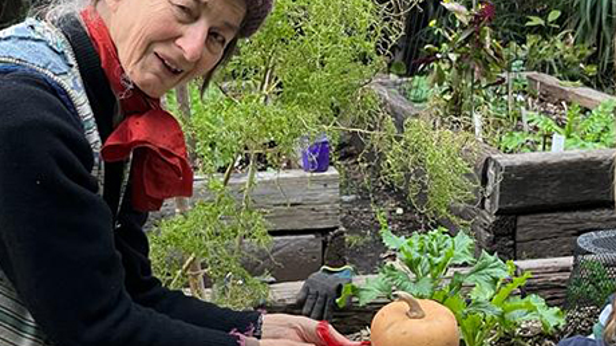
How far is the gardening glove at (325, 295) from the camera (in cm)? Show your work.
Endpoints: (347, 264), (314, 318)
Physical size ≈ 17.1 cm
Size in pixels = √((347 − 314)² + (318 − 264)²) = 63 px
Focal length ≈ 900 px
Distance = focal length × physical size / size in pixels = 900 × 17.1 / 63 = 244.3 cm
